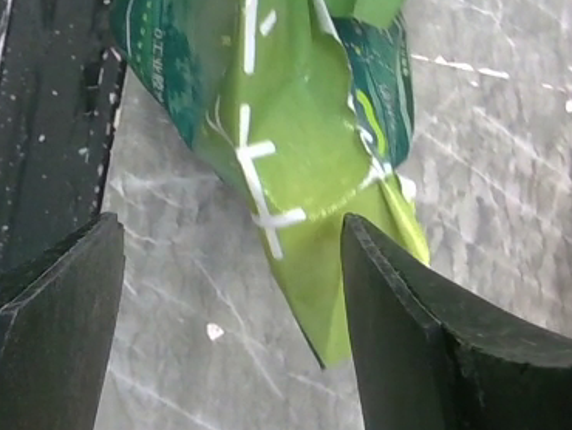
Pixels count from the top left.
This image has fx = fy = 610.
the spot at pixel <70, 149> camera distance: 312 mm
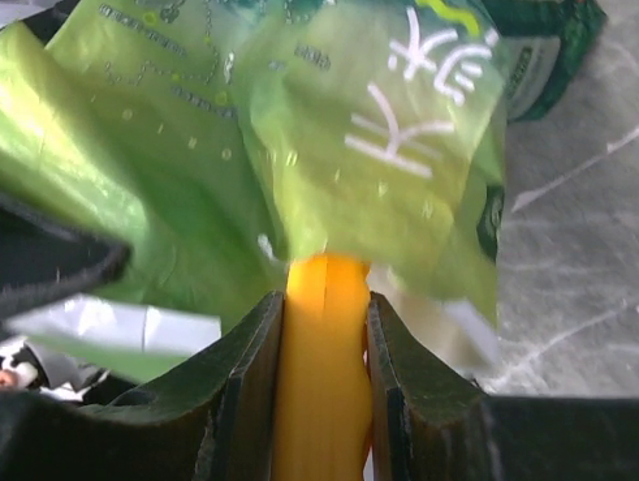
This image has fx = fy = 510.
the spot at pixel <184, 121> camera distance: 190 mm
